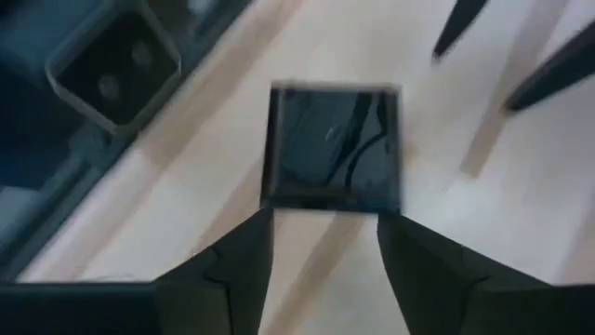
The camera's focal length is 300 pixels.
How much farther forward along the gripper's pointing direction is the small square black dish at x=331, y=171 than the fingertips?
Close to 2.8 centimeters.
